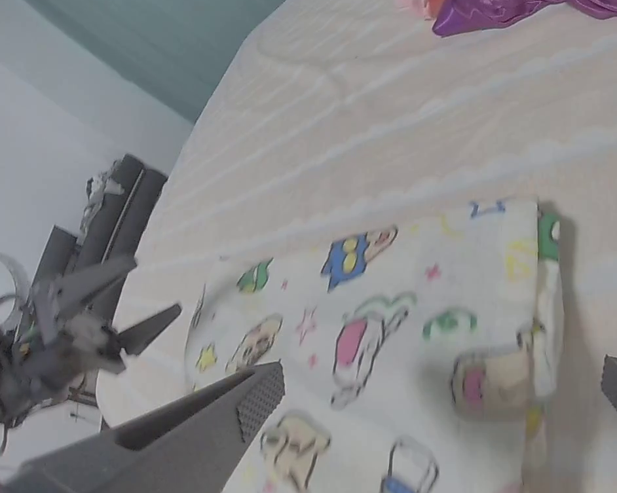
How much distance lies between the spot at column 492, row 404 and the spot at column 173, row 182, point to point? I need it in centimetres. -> 100.8 centimetres
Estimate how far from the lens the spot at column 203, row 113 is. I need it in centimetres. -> 116.8 centimetres
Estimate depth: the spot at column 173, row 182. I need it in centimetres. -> 97.8 centimetres
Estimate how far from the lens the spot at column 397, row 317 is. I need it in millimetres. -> 153 millimetres
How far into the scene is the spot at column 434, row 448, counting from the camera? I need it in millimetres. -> 115 millimetres
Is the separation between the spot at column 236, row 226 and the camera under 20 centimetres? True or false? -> false
